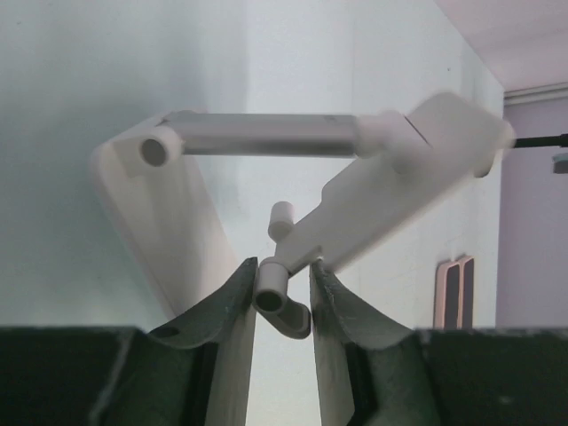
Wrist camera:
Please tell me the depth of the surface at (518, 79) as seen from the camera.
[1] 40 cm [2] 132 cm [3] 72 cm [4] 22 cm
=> [3] 72 cm
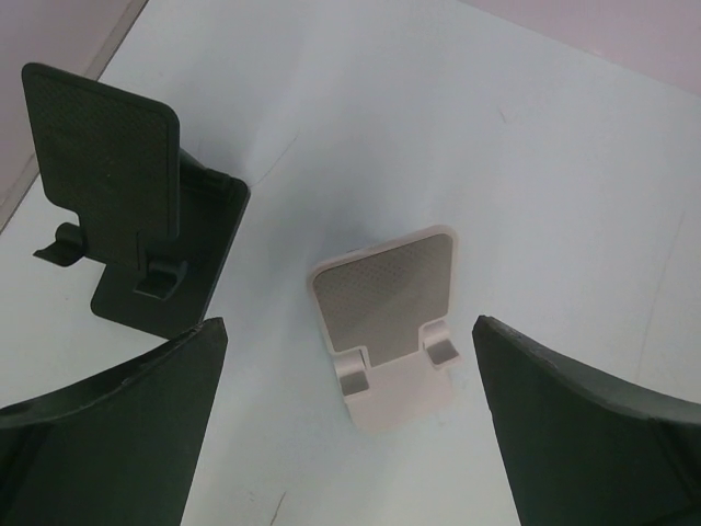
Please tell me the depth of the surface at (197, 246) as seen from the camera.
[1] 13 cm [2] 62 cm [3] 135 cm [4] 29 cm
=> [4] 29 cm
